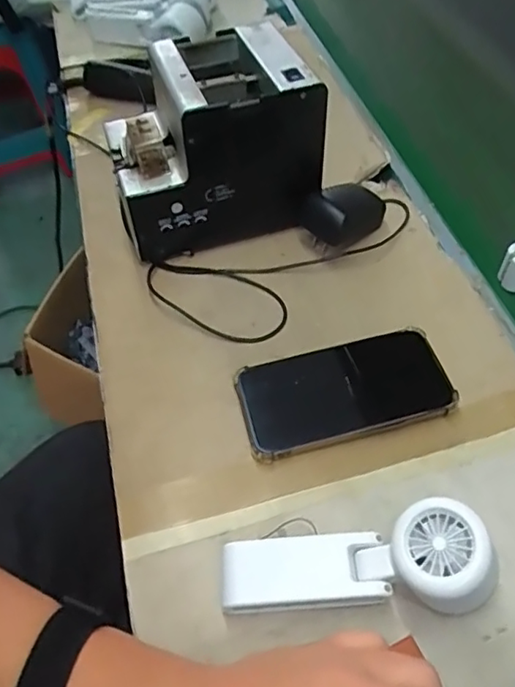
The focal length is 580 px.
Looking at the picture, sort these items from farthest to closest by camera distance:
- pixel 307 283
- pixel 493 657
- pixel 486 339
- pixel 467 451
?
pixel 307 283 > pixel 486 339 > pixel 467 451 > pixel 493 657

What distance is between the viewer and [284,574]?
1.188 feet

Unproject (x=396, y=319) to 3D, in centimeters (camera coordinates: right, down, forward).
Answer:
(11.9, -2.1, 49.2)

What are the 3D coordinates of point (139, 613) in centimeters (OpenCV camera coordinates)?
(-7.4, 17.0, 37.4)

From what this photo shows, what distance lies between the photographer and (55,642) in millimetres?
281

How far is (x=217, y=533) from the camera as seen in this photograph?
1.317 feet

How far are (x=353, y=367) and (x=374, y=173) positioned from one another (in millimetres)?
253

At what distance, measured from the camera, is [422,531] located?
348mm

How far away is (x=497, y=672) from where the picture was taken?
1.162 ft

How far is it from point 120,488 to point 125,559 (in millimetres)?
51

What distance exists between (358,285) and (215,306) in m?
0.130

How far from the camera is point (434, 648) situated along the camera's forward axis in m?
0.362

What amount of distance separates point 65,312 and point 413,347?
0.756 metres

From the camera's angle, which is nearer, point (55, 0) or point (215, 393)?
point (215, 393)

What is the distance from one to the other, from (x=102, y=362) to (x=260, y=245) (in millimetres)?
197

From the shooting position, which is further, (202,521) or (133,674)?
(202,521)

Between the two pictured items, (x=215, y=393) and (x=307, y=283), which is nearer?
(x=215, y=393)

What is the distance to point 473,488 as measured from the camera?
0.415 m

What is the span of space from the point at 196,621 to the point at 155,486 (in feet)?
0.312

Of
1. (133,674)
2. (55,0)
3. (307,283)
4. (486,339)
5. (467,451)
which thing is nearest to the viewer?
(133,674)

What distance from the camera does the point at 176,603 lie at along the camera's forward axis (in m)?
0.375

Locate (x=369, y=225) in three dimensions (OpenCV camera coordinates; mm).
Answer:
(111, -117, 570)

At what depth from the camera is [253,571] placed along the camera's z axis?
1.198ft
